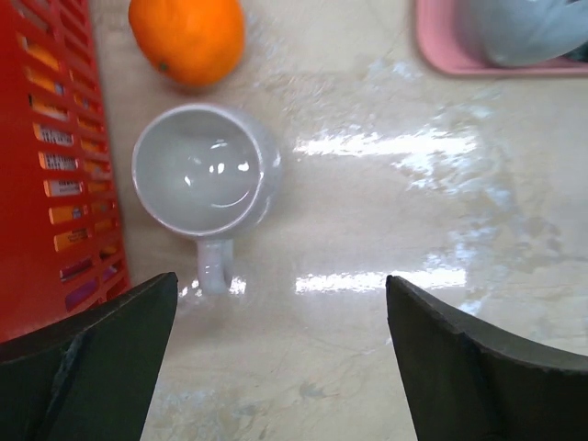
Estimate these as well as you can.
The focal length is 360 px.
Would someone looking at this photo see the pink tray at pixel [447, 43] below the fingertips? No.
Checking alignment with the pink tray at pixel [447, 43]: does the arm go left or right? Right.
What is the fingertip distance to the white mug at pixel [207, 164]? 175mm.
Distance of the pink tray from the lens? 287mm.
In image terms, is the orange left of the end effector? Yes.
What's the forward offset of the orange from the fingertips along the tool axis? 152mm.
